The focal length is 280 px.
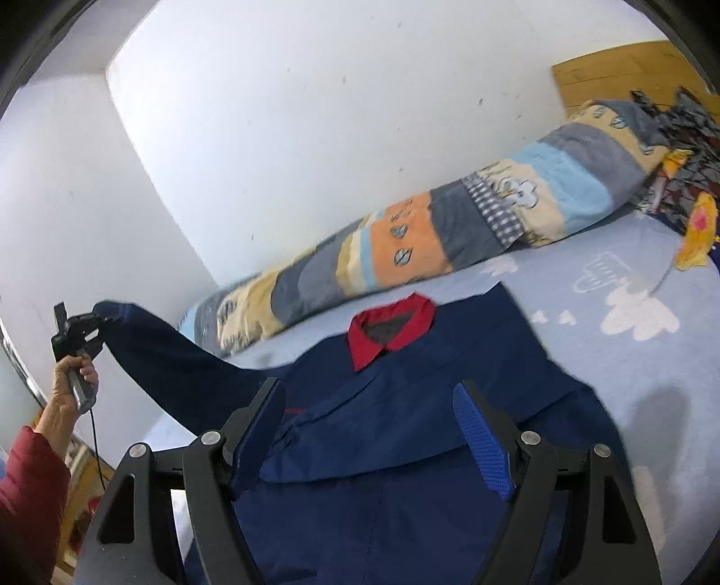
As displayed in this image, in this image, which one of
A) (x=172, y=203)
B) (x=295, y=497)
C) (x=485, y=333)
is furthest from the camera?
(x=172, y=203)

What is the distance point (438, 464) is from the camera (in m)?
0.25

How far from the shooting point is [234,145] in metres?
0.93

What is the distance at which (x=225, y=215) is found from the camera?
3.655 feet

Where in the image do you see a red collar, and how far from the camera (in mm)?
(391, 331), 493 mm

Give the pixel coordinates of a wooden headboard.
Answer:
(620, 68)

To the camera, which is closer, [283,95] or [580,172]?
[580,172]

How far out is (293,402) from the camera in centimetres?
46.4

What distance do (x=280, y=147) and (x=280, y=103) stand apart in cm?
19.3

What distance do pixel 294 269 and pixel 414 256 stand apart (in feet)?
1.11

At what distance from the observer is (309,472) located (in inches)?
12.07

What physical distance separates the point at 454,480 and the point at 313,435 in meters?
0.21

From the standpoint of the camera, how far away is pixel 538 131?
0.78 metres

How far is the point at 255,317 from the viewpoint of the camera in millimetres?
759

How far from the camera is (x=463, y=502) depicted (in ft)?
0.67

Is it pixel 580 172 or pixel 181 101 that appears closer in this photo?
pixel 580 172

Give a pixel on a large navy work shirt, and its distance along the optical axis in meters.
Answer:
(427, 432), 0.285 meters

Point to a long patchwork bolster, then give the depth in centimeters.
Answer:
[450,225], 54.5 centimeters

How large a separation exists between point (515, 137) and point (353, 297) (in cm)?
90.7

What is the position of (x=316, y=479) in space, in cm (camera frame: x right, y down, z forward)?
(-6.0, 21.7, 29.4)

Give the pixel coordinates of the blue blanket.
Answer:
[630, 315]

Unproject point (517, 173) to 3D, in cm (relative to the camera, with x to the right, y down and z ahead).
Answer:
(33.9, -29.5, 49.5)
